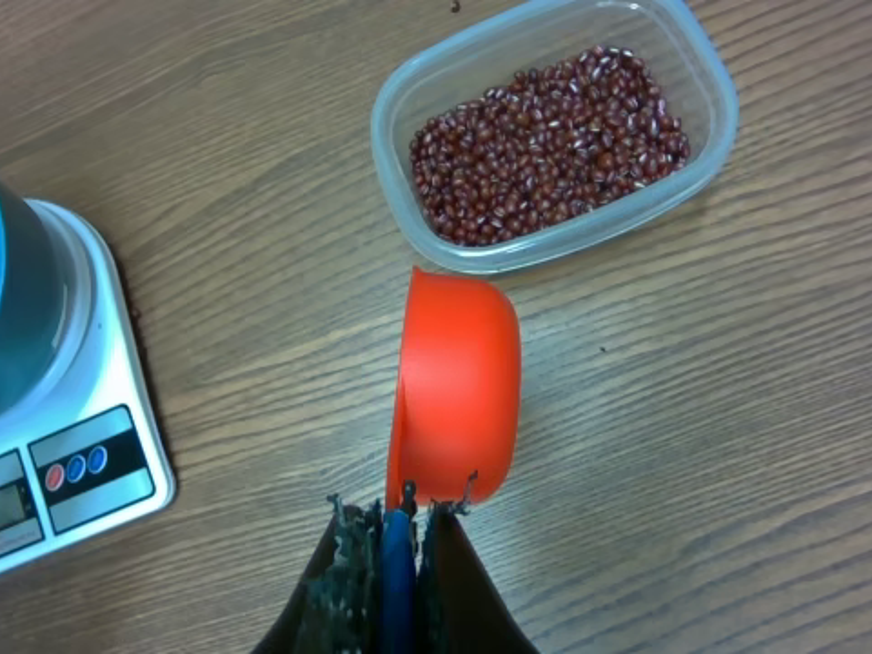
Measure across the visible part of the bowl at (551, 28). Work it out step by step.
Physical span ≈ 16.0 cm
Edges: (386, 200), (716, 55)
Span in the image = √((716 - 386)² + (200 - 55)²) = 360 px
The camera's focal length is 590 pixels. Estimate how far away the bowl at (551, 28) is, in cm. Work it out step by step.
Depth = focal length × physical span / span in the image = 590 × 16.0 / 360 = 26.2 cm
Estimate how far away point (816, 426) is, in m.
0.289
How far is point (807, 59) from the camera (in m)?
0.327
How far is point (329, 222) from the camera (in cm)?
35.9
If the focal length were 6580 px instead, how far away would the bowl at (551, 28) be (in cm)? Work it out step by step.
Depth = focal length × physical span / span in the image = 6580 × 16.0 / 360 = 292.4 cm
